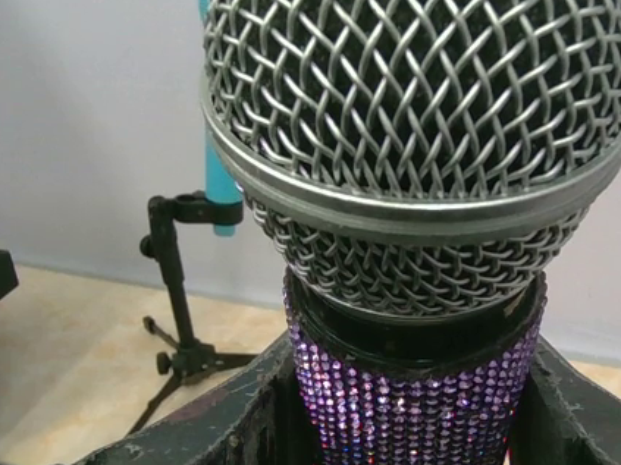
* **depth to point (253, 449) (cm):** 8.4
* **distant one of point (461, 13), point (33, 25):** point (33, 25)
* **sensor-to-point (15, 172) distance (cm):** 86.5
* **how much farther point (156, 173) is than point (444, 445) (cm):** 67.2
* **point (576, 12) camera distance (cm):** 6.0
